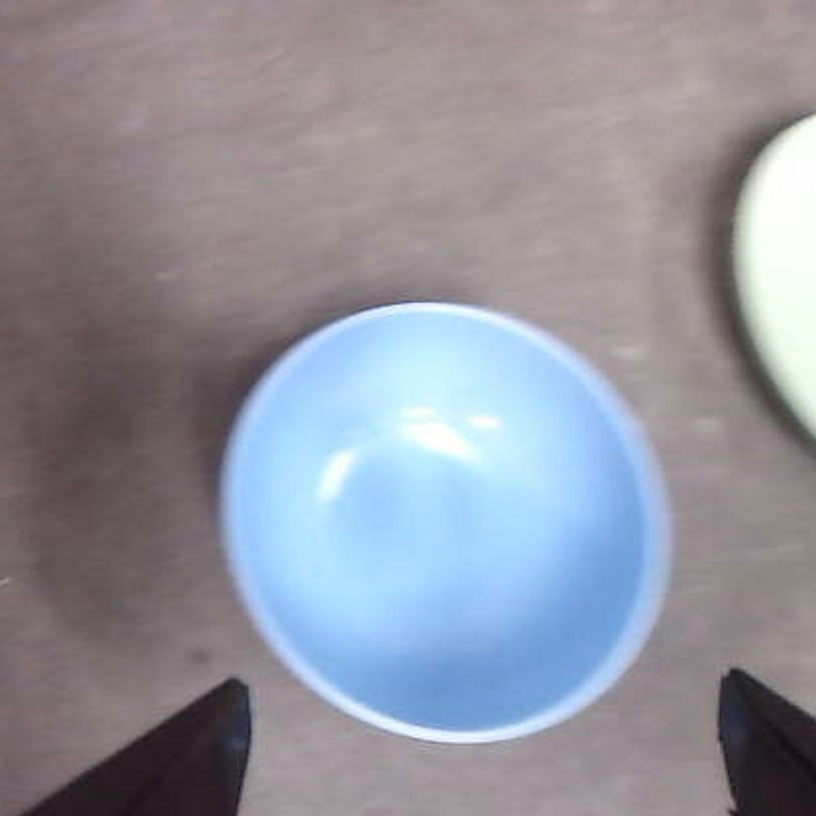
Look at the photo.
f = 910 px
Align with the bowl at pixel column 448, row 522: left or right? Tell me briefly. Looks like left.
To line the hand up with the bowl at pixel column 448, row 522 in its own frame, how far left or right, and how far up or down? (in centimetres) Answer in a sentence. It's 1.5 centimeters to the left and 5.4 centimeters down in the gripper's frame.
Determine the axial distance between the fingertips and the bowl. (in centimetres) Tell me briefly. Approx. 18.8 centimeters.
